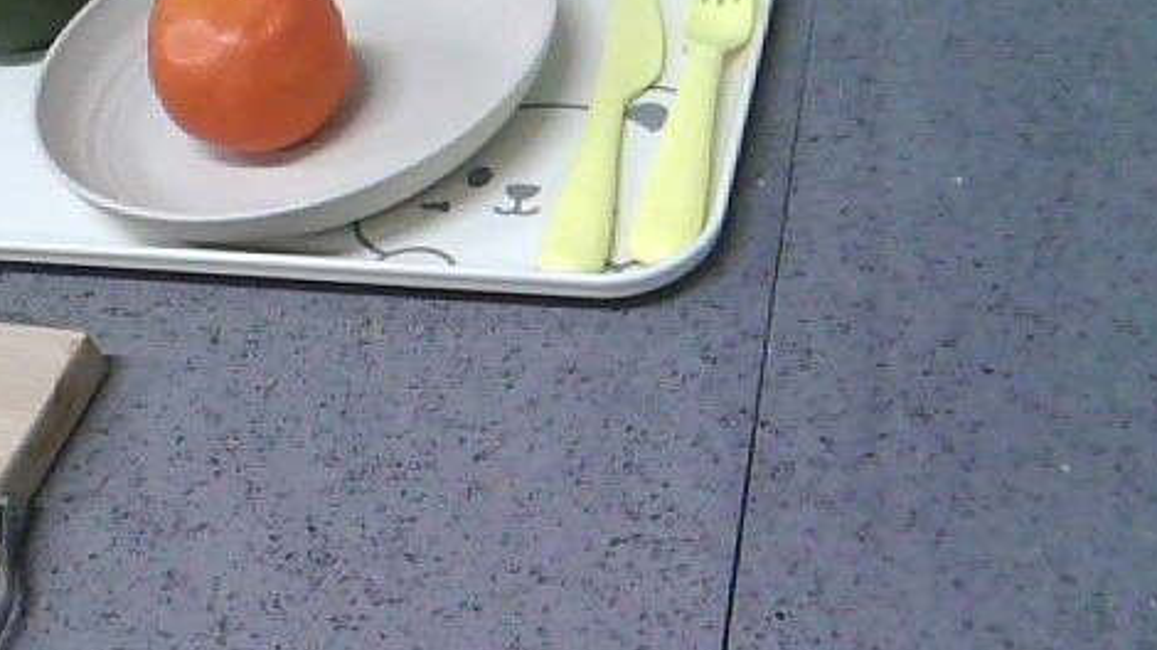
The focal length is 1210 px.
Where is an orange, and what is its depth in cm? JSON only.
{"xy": [247, 40], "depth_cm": 40.7}
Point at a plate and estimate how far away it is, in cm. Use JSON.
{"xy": [449, 20], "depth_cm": 48.7}
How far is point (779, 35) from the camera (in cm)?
44.9
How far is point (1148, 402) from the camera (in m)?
0.324
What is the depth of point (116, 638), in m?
0.337
